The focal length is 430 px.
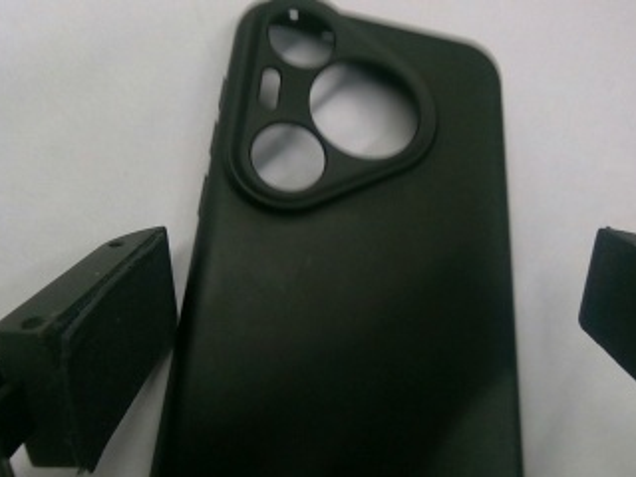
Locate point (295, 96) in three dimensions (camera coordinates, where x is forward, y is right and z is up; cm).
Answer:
(11.2, -0.6, 3.7)

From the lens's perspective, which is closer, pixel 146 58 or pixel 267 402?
pixel 267 402

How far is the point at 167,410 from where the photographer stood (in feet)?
0.30

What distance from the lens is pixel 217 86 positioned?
0.12 m

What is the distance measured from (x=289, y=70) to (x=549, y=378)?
4.16 inches

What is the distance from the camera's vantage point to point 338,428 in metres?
0.09

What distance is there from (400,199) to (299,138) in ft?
0.11

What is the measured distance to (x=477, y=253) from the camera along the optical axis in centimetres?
10.9

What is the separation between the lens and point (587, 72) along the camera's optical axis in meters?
0.15

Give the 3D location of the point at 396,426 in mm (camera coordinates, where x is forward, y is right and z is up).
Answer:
(94, 17, -41)

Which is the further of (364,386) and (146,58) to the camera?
(146,58)

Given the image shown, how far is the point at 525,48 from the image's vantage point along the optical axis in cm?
14.6

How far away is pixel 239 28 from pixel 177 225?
5.6 centimetres

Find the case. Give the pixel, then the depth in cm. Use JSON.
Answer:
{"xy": [358, 299], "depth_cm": 10.1}

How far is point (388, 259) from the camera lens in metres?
0.10

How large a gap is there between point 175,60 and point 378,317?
0.09 meters

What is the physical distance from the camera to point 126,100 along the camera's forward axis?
0.377 feet
